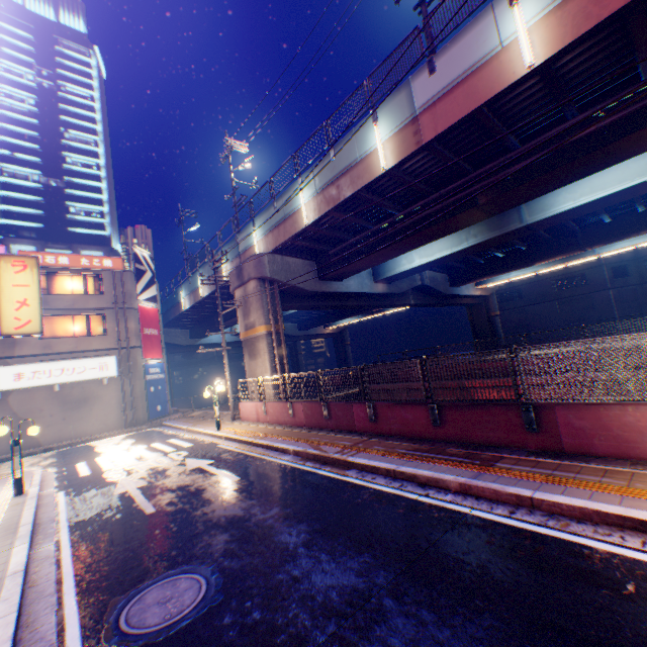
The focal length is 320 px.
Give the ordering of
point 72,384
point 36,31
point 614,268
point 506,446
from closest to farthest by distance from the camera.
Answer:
point 506,446 → point 72,384 → point 614,268 → point 36,31

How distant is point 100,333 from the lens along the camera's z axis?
23.7 meters

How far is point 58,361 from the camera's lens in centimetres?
2128

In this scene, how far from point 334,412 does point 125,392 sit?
18.6m

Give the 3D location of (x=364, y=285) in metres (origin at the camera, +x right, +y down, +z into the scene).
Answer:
(3.01, -2.79, 23.81)

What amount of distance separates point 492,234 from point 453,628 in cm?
1852

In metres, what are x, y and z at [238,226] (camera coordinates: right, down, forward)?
(-6.11, -6.91, 23.16)

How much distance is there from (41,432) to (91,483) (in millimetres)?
14055

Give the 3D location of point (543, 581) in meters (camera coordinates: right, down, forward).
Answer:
(2.49, 2.92, 3.66)

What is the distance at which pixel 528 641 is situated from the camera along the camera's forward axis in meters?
2.99

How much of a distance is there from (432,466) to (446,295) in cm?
2746

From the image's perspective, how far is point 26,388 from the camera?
20266 mm

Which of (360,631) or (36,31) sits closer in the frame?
(360,631)

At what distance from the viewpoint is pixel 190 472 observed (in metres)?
10.2

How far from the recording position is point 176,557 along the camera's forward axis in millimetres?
5363

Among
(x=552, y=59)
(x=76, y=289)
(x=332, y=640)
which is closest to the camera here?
(x=332, y=640)

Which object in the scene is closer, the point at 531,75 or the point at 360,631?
the point at 360,631

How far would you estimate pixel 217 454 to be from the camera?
12.0m

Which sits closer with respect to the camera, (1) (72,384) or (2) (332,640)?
(2) (332,640)

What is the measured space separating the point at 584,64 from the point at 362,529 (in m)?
13.0

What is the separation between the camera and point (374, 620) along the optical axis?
11.5 feet

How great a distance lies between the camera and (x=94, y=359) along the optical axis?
2253 cm

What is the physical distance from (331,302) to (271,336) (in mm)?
6188
